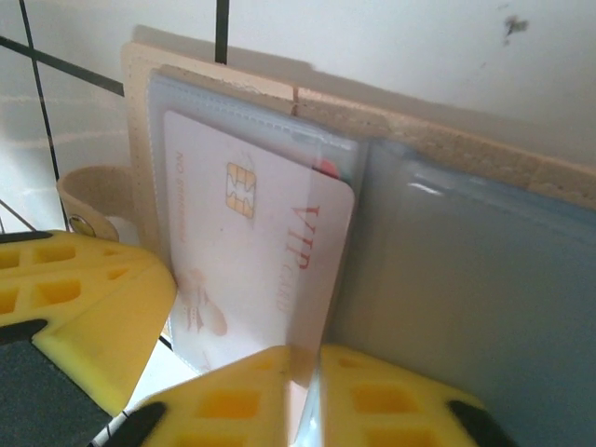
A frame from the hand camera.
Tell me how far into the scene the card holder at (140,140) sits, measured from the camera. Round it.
Roughly 11 centimetres.
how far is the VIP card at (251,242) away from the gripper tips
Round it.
It's 3 centimetres.
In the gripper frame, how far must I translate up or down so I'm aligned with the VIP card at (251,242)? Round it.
It's 3 centimetres up in the gripper's frame.
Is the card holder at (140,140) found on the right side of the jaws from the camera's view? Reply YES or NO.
NO.
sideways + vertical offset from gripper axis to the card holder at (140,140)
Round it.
Move 5 centimetres left and 5 centimetres up.
